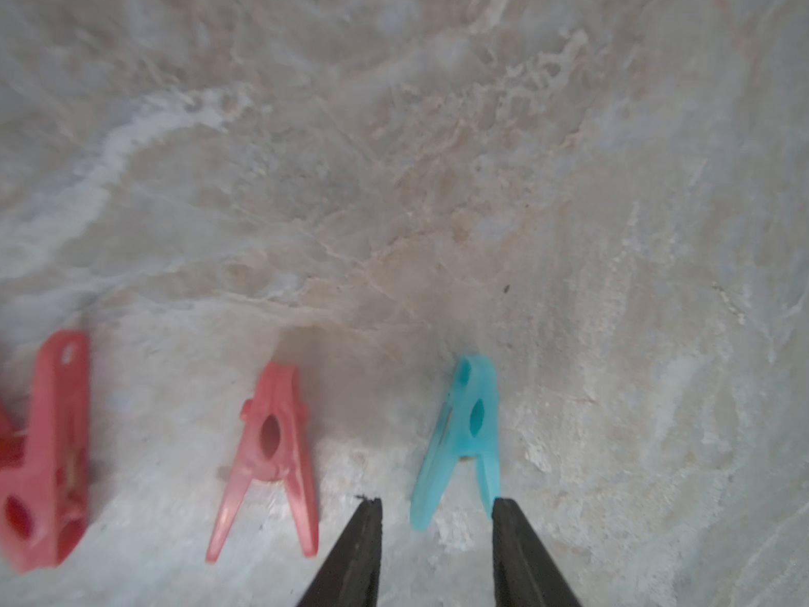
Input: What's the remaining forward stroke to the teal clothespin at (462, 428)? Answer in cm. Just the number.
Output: 1.7
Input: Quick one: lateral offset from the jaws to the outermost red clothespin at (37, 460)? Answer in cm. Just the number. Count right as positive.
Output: -9.5
